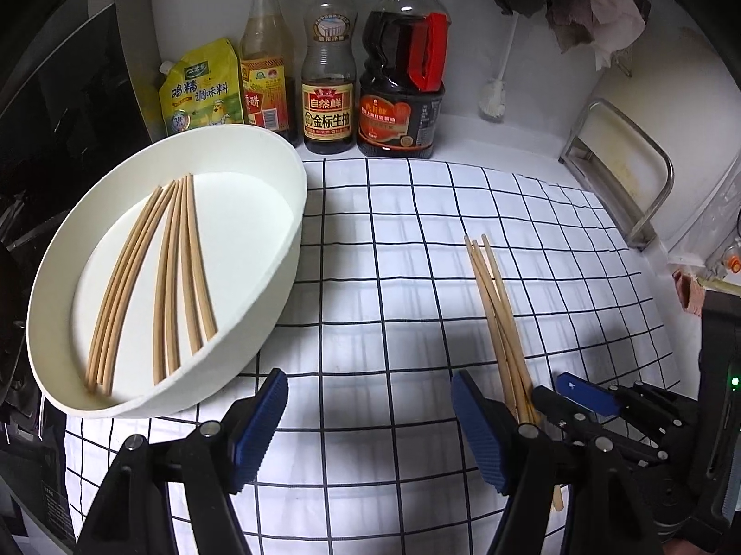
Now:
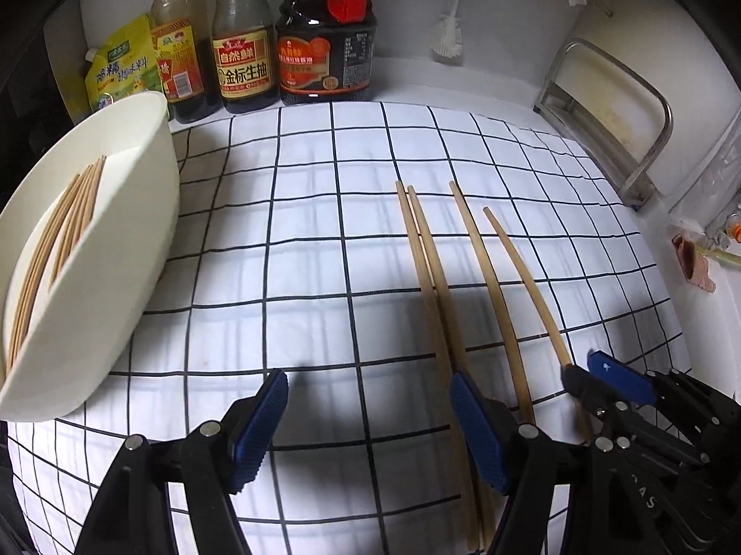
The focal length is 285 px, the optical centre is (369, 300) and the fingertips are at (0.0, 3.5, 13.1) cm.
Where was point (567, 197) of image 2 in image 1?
[584, 245]
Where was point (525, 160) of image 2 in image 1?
[553, 215]
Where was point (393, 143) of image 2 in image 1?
[458, 201]
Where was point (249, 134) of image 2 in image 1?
[342, 179]
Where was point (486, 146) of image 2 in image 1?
[525, 204]
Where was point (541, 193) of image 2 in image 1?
[565, 244]
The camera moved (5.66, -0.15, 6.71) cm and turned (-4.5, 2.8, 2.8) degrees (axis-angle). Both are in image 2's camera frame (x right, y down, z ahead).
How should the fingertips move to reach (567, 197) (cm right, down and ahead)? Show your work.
Match in image 1: (584, 245)
Lens distortion: too large to triangulate
Depth by eye ≈ 21.5 cm
Right of the camera ≈ 19.3 cm
Down from the camera ≈ -10.1 cm
Offset = (right, down, depth) - fingertips = (19.3, -10.1, 21.5) - (0.0, 3.5, 13.1) = (19.3, -13.6, 8.4) cm
Between the fingers? no
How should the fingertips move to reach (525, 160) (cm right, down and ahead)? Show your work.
Match in image 1: (553, 215)
Lens distortion: too large to triangulate
Depth by eye ≈ 22.7 cm
Right of the camera ≈ 15.4 cm
Down from the camera ≈ -13.9 cm
Offset = (right, down, depth) - fingertips = (15.4, -13.9, 22.7) - (0.0, 3.5, 13.1) = (15.4, -17.4, 9.6) cm
Between the fingers? no
